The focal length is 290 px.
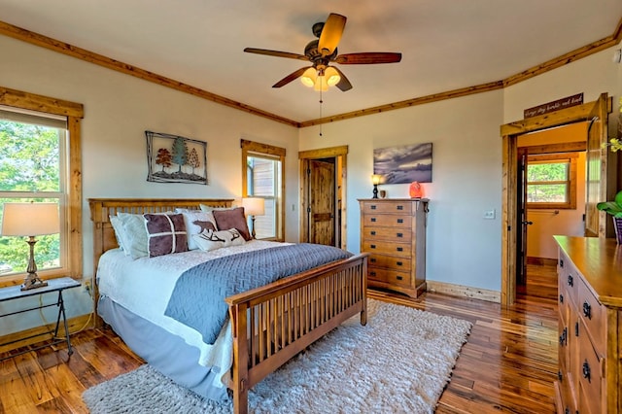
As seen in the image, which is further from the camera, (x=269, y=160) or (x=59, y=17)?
(x=269, y=160)

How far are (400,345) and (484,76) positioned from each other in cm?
310

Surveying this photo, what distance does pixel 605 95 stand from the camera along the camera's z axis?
7.39ft

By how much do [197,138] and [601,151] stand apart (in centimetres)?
405

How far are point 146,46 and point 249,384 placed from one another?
2.98 m

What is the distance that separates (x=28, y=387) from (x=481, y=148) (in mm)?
4831

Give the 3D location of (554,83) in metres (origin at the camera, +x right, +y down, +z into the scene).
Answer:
(2.52, -1.28, 3.06)

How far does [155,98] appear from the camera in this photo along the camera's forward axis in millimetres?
3424

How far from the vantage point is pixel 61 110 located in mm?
2709

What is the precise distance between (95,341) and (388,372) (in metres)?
2.54

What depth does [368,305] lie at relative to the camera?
3508mm

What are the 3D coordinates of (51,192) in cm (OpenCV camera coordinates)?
(-239, -13, 272)

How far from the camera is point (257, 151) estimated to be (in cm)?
466

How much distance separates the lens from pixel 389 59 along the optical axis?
7.19 feet

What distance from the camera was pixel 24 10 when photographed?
224cm

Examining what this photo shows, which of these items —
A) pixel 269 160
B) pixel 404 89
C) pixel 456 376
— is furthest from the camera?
pixel 269 160

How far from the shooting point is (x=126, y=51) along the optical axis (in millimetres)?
2863

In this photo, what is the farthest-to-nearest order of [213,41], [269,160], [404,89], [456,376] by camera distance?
[269,160] → [404,89] → [213,41] → [456,376]

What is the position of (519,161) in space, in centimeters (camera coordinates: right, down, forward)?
(292, -63, 412)

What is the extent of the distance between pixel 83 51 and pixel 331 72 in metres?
2.40

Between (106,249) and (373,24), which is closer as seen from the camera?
(373,24)

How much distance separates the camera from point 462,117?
152 inches
